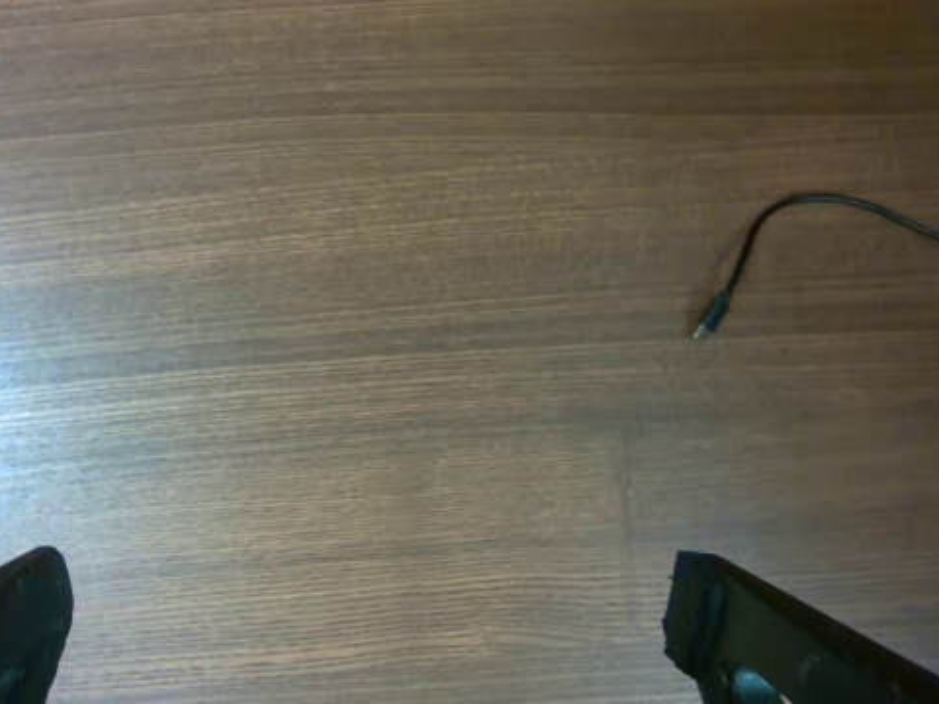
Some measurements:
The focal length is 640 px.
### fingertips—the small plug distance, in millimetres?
291 millimeters.

